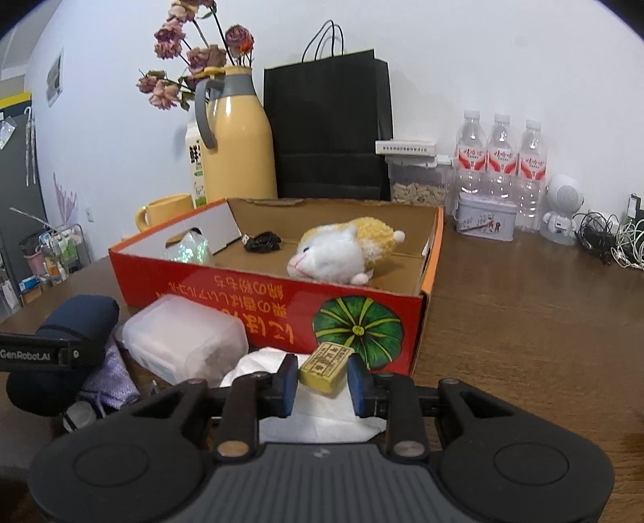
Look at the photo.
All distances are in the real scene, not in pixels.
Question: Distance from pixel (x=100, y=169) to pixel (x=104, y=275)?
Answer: The actual distance between pixel (x=104, y=275) and pixel (x=100, y=169) is close to 111.5 cm.

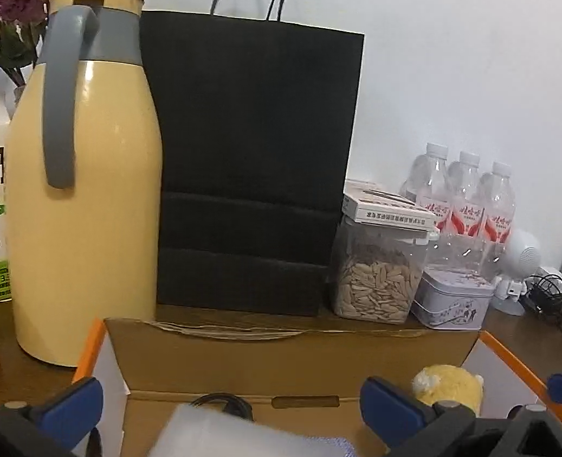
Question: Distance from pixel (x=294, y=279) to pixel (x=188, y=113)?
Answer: The actual distance between pixel (x=188, y=113) and pixel (x=294, y=279) is close to 21.6 cm.

